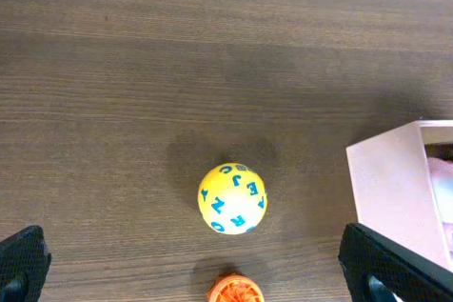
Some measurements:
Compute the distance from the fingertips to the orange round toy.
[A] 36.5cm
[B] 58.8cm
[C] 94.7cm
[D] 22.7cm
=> [D] 22.7cm
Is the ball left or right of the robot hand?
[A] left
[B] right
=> [B] right
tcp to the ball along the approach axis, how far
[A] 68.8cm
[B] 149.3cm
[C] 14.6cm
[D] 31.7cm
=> [C] 14.6cm
